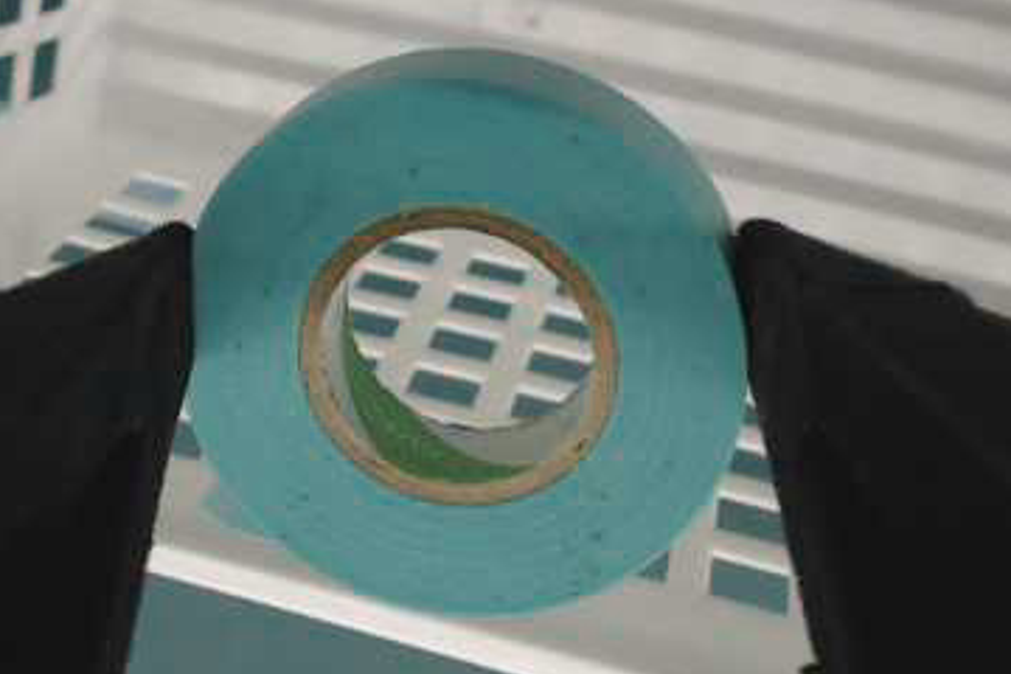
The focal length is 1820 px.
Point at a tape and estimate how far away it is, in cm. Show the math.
Position in the image: (529, 515)
Endpoints: (467, 51), (467, 613)
Span in the image = 613 - 51 = 562 px
True span ≈ 5.1 cm
Distance = focal length × true span / span in the image = 1820 × 5.1 / 562 = 16.5 cm
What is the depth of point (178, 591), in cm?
36.9
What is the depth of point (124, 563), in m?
0.131
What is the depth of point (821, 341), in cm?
13.3
